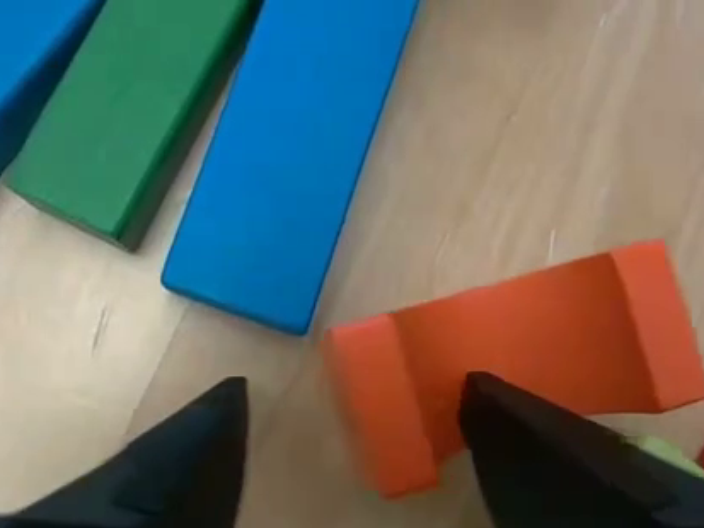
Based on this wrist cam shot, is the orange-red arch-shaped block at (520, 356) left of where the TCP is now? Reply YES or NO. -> NO
